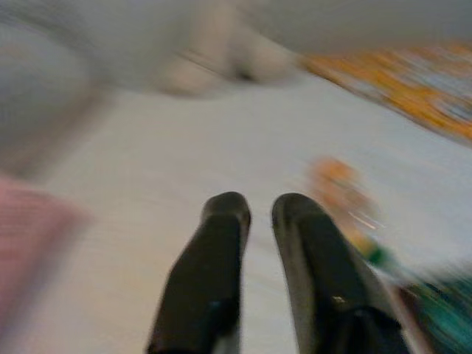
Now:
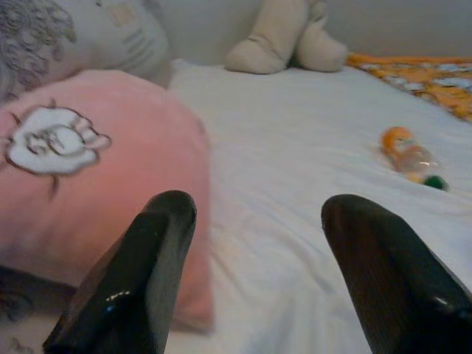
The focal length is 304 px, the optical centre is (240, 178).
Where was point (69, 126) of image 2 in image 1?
out of view
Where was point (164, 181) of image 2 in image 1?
out of view
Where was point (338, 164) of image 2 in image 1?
hidden
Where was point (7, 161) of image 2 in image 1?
out of view
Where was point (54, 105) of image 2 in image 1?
out of view
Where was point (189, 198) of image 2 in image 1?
on the gripper
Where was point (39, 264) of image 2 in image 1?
out of view
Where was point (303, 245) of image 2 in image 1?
out of view
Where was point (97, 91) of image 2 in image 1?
out of view
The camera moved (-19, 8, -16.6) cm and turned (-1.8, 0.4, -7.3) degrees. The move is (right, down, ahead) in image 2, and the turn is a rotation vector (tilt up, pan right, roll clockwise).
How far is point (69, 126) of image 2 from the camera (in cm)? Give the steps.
Same point in image 1: out of view, so can't triangulate
Depth ~ 27.1 cm
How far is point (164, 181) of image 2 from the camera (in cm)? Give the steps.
Same point in image 1: out of view, so can't triangulate
Depth ~ 29.9 cm
